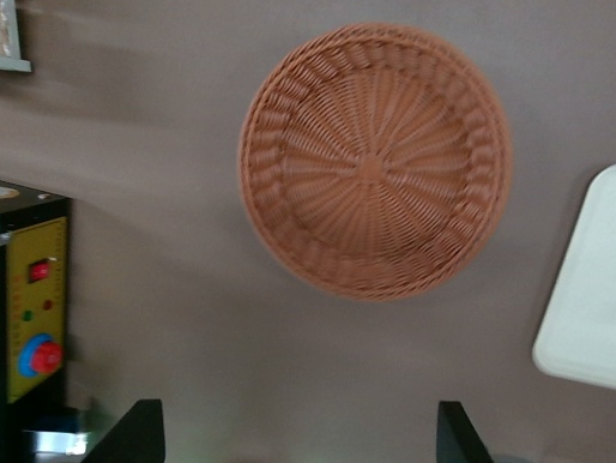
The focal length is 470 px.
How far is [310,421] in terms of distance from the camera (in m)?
0.651

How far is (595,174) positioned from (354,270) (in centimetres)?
29.5

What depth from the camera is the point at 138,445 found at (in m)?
0.129

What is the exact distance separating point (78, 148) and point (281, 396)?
16.81 inches

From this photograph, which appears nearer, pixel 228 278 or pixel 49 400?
pixel 228 278

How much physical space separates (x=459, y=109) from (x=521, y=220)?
0.151 meters

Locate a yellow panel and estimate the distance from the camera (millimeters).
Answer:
(25, 311), 594 millimeters

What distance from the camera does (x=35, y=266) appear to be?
594 millimetres

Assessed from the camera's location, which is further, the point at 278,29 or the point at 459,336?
the point at 459,336

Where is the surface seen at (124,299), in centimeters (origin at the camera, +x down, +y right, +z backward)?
(9.6, -25.7, -66.3)

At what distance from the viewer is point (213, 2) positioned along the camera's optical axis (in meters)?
0.548

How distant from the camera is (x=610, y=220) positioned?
1.676ft

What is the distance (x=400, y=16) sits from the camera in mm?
512

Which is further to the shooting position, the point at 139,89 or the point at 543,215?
the point at 139,89

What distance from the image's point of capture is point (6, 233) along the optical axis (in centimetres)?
53.9

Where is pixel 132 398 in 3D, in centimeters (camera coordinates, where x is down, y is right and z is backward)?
(25.2, -26.3, -70.1)

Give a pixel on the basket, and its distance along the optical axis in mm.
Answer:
[374,162], 540 mm

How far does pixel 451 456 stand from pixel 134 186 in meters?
0.576

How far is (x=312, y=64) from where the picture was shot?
0.500 metres
